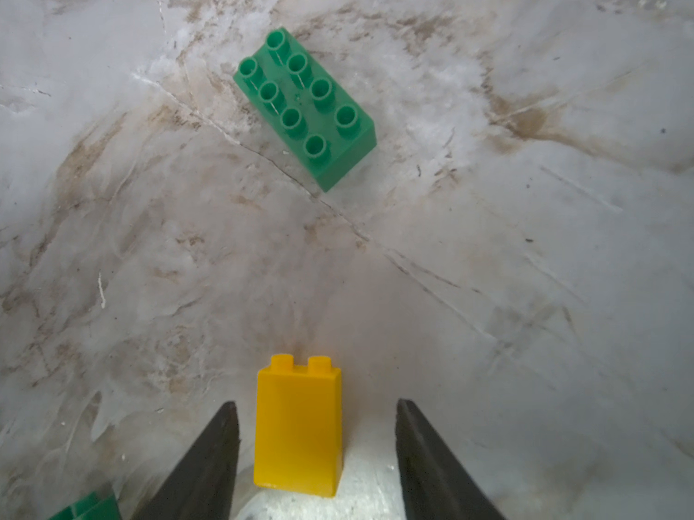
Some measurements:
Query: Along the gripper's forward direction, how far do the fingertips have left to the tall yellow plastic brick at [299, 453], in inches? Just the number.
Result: 0.3
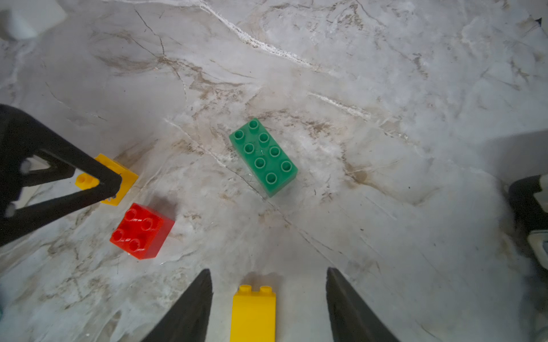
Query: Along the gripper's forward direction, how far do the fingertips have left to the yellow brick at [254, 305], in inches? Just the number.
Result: 0.8
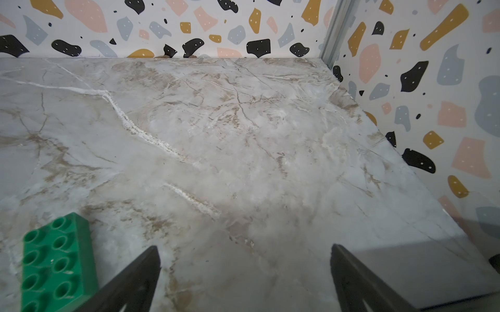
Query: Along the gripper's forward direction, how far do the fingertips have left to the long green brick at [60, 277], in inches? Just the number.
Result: 0.3
